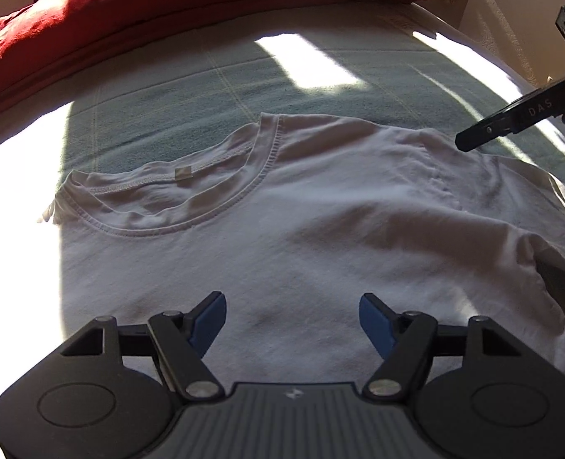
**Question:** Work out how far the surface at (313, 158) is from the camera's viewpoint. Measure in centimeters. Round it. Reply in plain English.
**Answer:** The depth at the surface at (313, 158) is 25 cm.

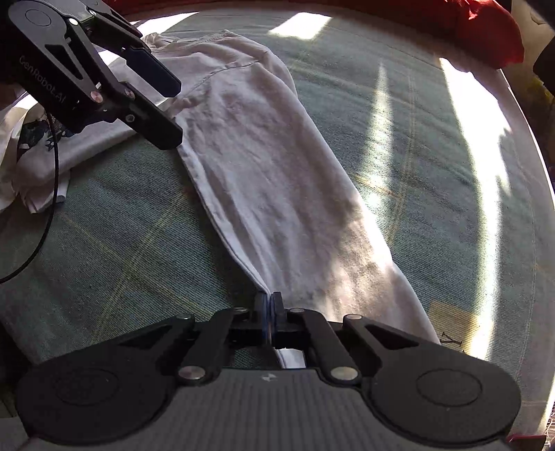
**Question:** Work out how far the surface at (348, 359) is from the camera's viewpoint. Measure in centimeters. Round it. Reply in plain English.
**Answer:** The depth at the surface at (348, 359) is 6 cm.

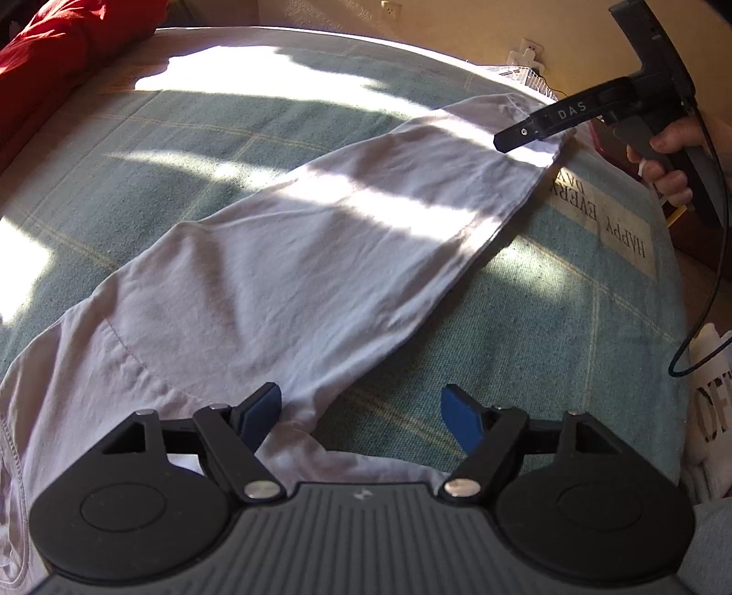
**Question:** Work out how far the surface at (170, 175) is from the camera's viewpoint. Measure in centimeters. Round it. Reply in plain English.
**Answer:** The depth at the surface at (170, 175) is 23 cm.

